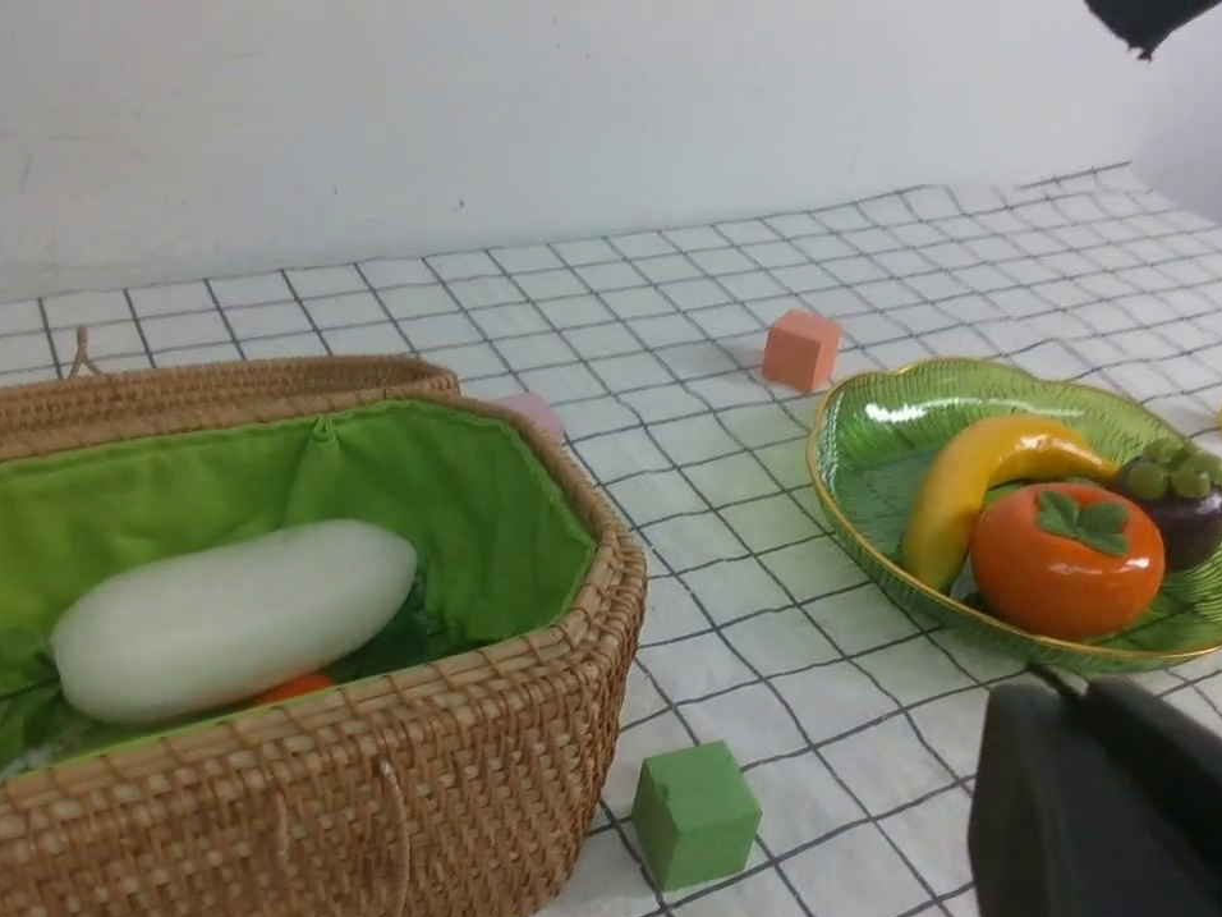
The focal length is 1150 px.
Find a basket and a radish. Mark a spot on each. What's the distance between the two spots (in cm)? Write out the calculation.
Basket: pixel (386, 801), depth ≈ 32.8 cm
Radish: pixel (238, 615), depth ≈ 41.2 cm
Offset in the image plane ≈ 8.2 cm
Depth offset = 41.2 - 32.8 = 8.4 cm
Total distance = sqrt(offset in the image plane^2 + depth offset^2) = sqrt(8.2^2 + 8.4^2) = 11.7 cm
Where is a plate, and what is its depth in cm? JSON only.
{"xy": [892, 413], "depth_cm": 70.5}
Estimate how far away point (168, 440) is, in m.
0.419
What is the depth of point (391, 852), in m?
0.343
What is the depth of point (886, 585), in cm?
58.7
